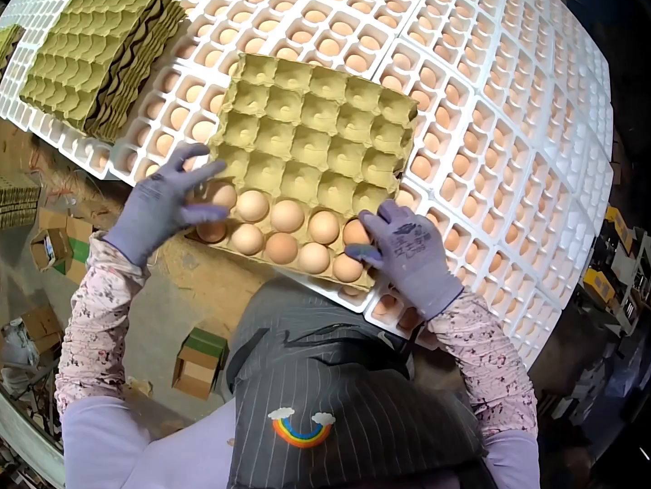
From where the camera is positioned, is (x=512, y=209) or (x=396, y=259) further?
(x=512, y=209)

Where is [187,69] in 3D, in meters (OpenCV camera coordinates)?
(-0.239, -0.320, 0.387)

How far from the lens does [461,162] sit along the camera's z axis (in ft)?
1.611

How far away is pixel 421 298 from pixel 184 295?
53.33 inches

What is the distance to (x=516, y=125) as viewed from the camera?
446 mm

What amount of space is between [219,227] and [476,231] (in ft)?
1.479

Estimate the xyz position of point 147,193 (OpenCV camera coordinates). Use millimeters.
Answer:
(-192, -56, 256)

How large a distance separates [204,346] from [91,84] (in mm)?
1328

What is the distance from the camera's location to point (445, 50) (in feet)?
1.406

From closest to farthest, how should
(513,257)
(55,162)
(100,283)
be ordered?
(100,283) → (513,257) → (55,162)

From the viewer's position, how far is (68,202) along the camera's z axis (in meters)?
1.184

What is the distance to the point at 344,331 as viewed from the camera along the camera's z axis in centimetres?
40.4

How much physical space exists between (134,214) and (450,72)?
0.567 m

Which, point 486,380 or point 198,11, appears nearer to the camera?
point 486,380

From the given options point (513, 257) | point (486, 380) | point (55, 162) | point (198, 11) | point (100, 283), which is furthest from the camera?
point (55, 162)

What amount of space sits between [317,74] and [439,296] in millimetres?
337

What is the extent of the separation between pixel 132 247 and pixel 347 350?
30.4 cm

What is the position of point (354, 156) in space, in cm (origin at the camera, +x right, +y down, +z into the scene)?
(4.3, -12.3, 38.1)

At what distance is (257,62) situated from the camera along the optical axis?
1.124 ft

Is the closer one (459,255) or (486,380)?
(486,380)

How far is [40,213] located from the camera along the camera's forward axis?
2.657 ft

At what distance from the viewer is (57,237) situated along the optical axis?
2.539ft

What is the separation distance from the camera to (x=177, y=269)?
129.7 centimetres
